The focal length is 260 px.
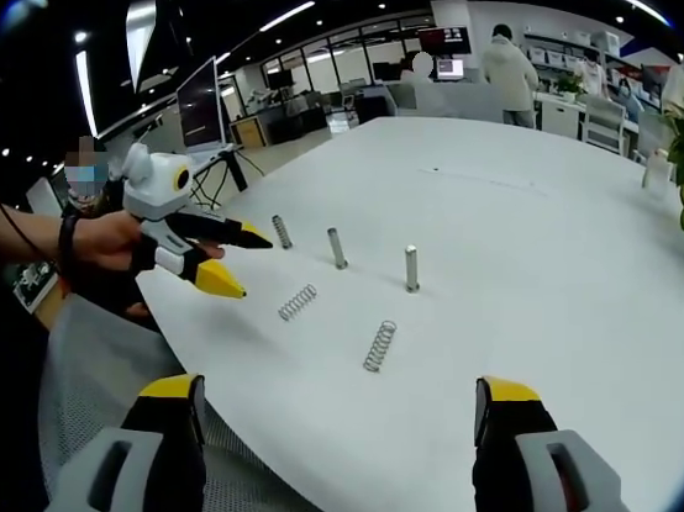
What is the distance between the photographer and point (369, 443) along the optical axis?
0.572ft

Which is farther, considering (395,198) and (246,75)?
(246,75)

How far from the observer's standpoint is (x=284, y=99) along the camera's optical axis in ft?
15.192

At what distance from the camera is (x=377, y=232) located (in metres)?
0.399

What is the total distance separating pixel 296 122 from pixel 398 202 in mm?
5021

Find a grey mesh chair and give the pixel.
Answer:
(116, 374)

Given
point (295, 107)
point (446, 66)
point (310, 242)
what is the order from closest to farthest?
point (310, 242) → point (446, 66) → point (295, 107)

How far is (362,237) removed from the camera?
0.397 m

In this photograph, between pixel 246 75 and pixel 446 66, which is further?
pixel 246 75

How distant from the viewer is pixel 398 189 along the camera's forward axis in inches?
19.58

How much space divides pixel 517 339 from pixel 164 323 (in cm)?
48.3

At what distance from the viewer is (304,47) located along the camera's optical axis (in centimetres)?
456.4

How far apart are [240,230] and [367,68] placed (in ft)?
20.501

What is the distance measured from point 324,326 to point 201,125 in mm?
648

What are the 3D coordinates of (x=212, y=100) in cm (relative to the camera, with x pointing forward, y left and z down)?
(49.7, 30.9, -38.4)

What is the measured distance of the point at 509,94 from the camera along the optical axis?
1.684 meters

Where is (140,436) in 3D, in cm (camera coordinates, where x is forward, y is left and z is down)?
(5.0, 6.6, 5.8)

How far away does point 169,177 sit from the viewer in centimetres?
21.6
